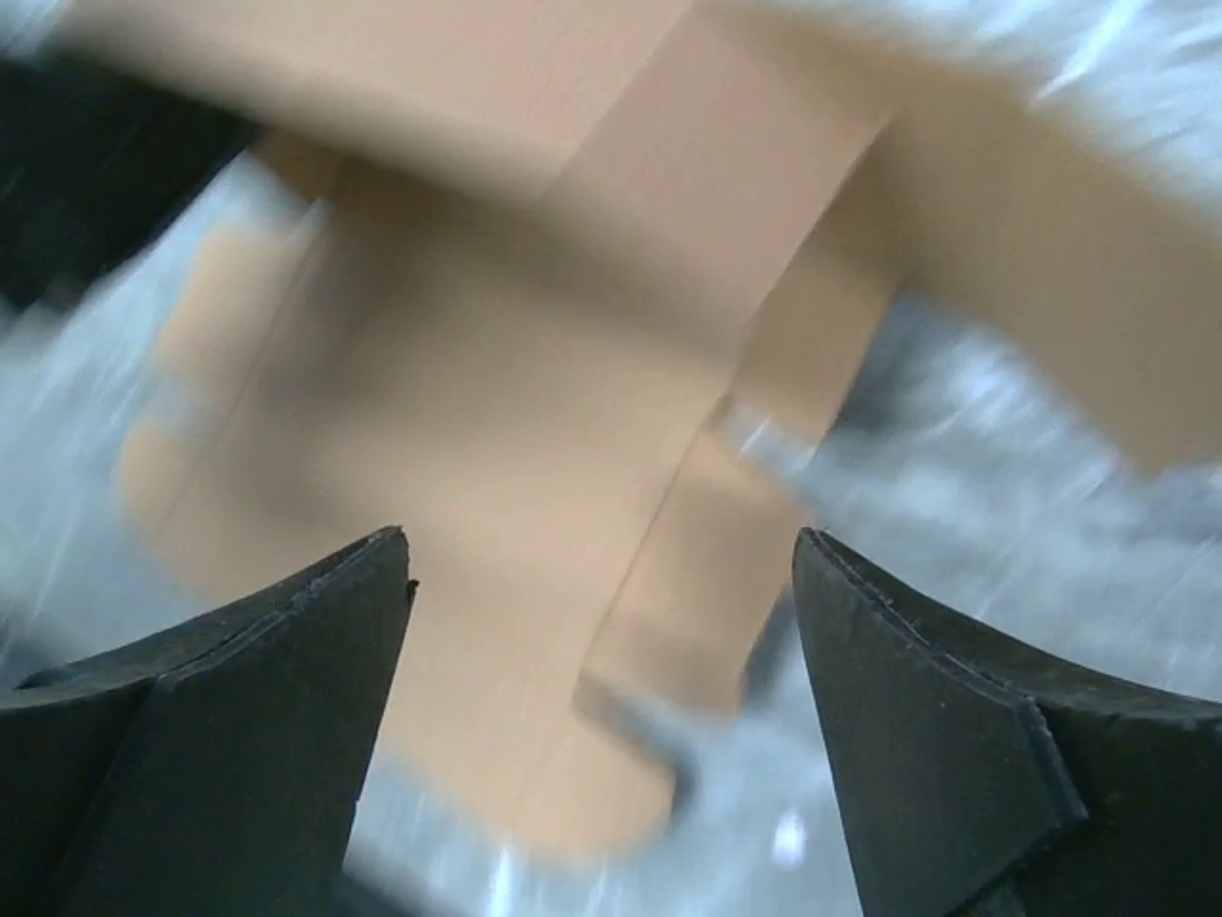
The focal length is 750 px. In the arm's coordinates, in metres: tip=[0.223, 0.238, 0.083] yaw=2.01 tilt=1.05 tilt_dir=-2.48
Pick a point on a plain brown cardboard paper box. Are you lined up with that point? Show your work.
Plain brown cardboard paper box: pixel (489, 362)
Where the gripper would land if lowered vertically: (705, 549)
Error right in the picture ≈ -0.072 m
Error up in the picture ≈ 0.063 m
Picture right, in the arm's axes = (cos(yaw), sin(yaw)) = (cos(2.01), sin(2.01)) = (-0.425, 0.905)
Picture up, in the arm's axes = (-sin(yaw), cos(yaw)) = (-0.905, -0.425)
Move = error right * picture right + error up * picture up = -0.072 * (-0.425, 0.905) + 0.063 * (-0.905, -0.425) = (-0.026, -0.092) m
New position = tip + move = (0.223, 0.238) + (-0.026, -0.092) = (0.197, 0.146) m
Length of the move = sqrt((-0.026)^2 + (-0.092)^2) = 0.096 m
Lined up (within 0.02 m)? 0.096 >= 0.02, so no
